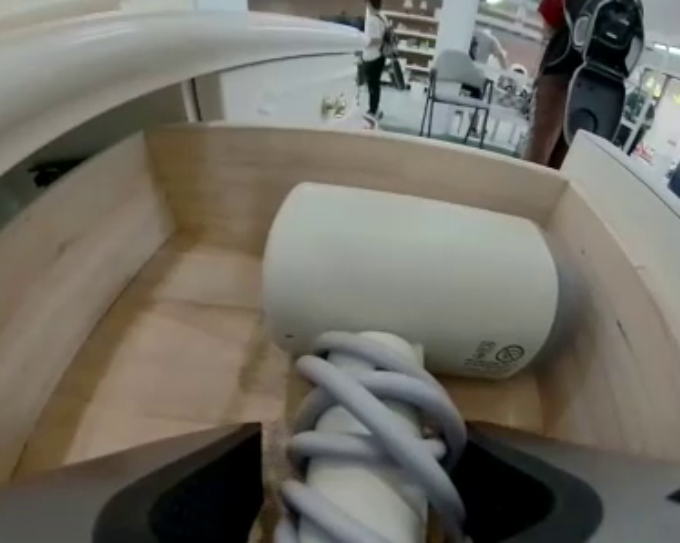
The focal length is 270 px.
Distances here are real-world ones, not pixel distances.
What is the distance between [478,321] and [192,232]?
0.189m

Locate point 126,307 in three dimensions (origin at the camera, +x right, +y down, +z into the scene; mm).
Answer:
(-130, 20, 147)

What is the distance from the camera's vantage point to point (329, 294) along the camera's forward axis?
0.095 metres

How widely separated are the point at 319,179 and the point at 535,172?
0.113 metres

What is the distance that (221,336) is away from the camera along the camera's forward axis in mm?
136

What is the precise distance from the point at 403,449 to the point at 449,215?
83mm

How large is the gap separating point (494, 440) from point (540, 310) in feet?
0.180

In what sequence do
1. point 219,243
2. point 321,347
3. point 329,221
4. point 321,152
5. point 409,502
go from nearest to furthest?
point 409,502, point 321,347, point 329,221, point 321,152, point 219,243

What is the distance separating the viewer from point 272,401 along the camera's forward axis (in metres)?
0.114

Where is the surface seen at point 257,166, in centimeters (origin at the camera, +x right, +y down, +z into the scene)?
(-4.7, -5.9, 15.0)

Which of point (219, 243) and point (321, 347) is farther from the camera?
point (219, 243)

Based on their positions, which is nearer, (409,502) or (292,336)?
(409,502)

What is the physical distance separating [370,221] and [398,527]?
0.308ft

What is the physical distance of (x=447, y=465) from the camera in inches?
2.73

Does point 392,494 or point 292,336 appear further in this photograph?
point 292,336

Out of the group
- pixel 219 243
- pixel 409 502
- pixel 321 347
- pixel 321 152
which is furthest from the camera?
pixel 219 243

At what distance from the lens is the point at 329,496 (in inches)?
2.25

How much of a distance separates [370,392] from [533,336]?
7.1 cm

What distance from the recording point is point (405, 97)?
2.838m

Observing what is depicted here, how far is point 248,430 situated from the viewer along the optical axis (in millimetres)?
76

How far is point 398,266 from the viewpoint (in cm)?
9.3

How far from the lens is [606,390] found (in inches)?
2.95

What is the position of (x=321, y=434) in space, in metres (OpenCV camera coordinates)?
(-0.005, 0.044, 0.068)
